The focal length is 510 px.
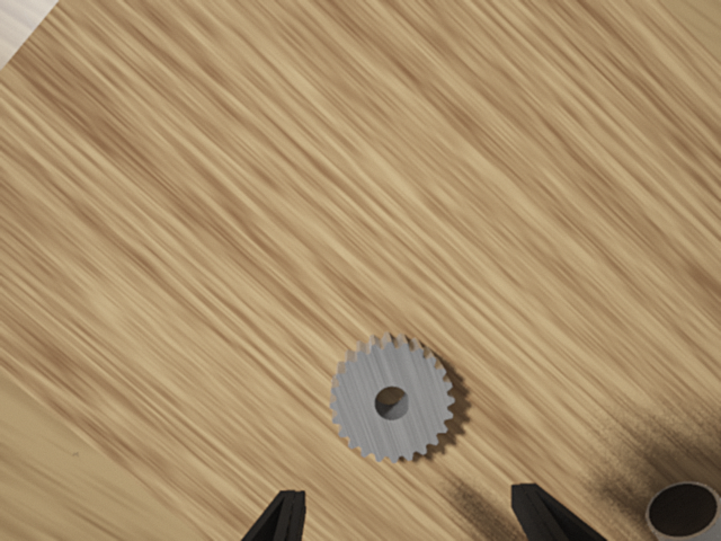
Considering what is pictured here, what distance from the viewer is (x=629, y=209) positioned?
185 millimetres

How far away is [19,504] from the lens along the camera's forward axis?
0.19 metres

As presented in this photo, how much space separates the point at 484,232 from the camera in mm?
185

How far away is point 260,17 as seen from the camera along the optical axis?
0.18 metres

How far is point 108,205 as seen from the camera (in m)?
0.18

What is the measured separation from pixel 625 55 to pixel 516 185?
0.06 m

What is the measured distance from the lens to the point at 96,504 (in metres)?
0.19

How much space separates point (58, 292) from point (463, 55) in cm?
16.7

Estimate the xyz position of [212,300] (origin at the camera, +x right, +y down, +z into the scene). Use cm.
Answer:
(-5.4, 1.1, 18.6)

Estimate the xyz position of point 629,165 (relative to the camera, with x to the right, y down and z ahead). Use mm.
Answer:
(96, -38, 183)

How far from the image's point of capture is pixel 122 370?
0.617 feet

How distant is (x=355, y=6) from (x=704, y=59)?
12.4cm

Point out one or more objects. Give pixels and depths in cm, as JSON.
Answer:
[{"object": "gear", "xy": [400, 417], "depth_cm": 17.6}]

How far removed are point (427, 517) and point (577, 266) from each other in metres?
0.11

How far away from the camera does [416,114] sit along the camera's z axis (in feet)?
0.59
